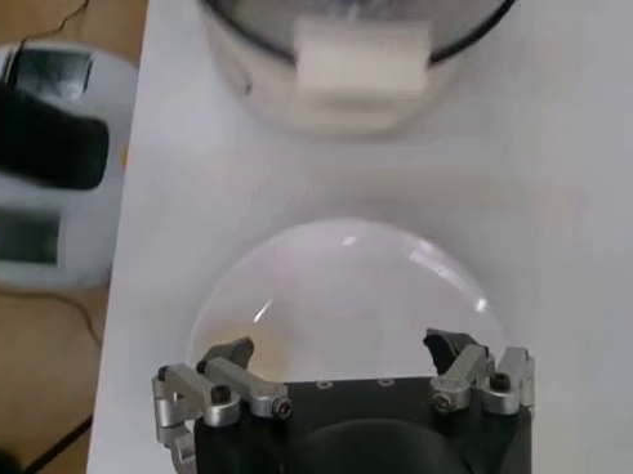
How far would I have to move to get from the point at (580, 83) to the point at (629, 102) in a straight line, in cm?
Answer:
6.3 cm
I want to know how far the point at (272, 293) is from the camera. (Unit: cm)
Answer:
41.8 cm
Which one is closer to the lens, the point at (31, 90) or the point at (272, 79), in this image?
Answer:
The point at (272, 79)
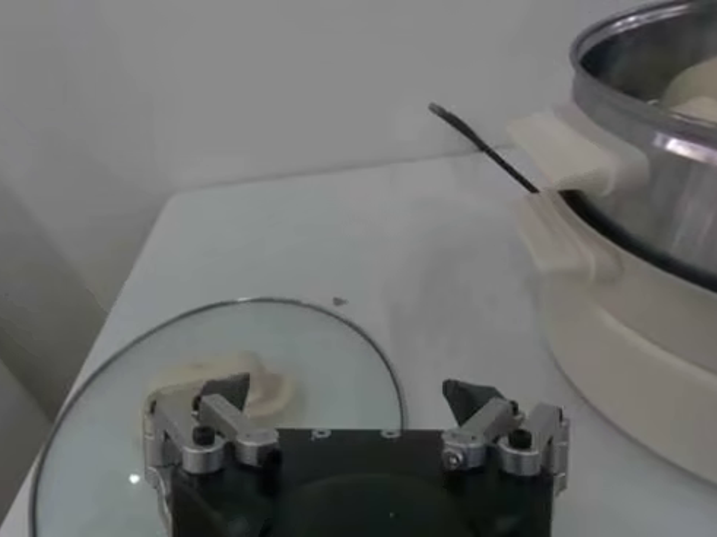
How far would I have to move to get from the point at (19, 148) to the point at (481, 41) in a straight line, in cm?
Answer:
63.2 cm
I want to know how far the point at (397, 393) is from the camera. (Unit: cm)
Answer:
38.0 cm
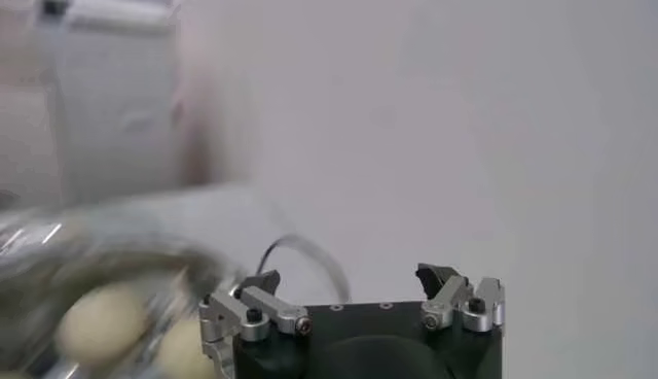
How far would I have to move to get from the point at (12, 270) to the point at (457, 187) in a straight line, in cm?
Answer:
49.5 cm
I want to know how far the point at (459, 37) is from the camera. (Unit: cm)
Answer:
38.0 cm
